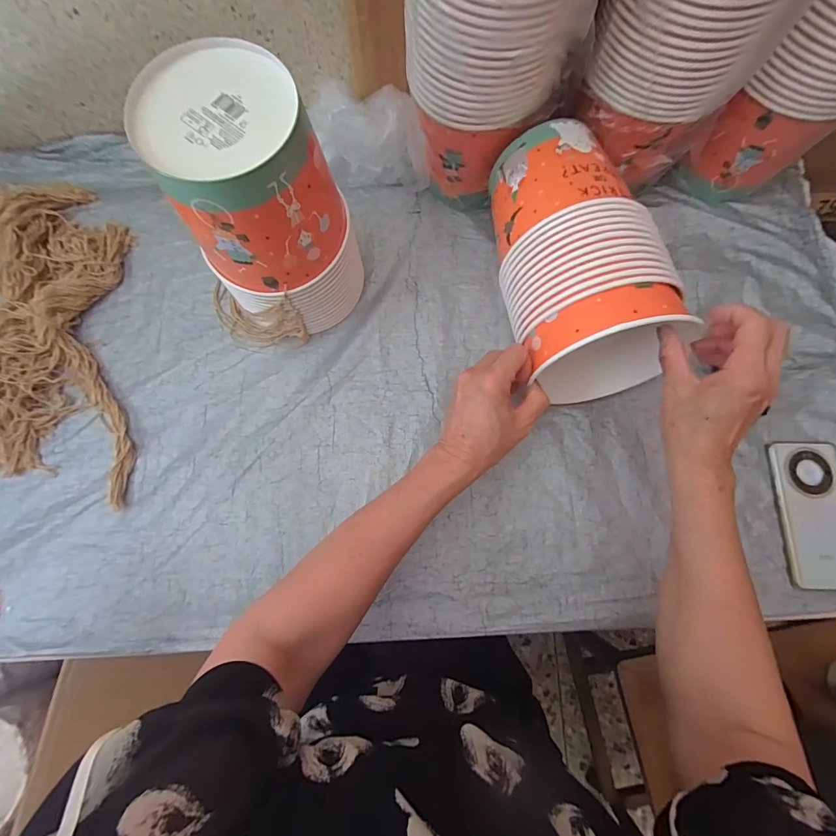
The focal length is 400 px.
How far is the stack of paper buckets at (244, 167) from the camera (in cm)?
41.4
